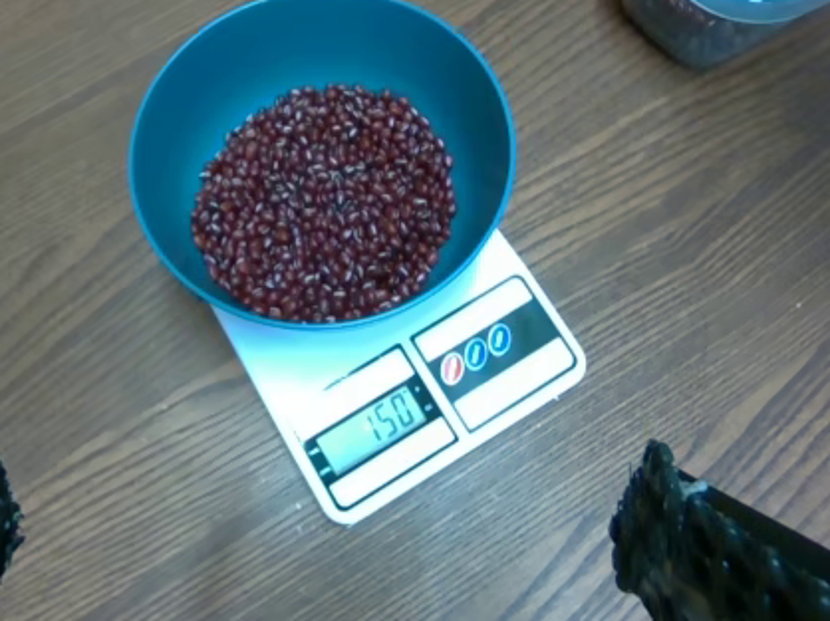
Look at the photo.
- fingertip-to-blue bowl at x=318, y=36 lateral offset: Left 0.5 cm.
- fingertip-to-white scale at x=390, y=393 lateral offset: Right 3.1 cm.
- remaining stroke from fingertips to the white scale at x=390, y=393: 19.0 cm.
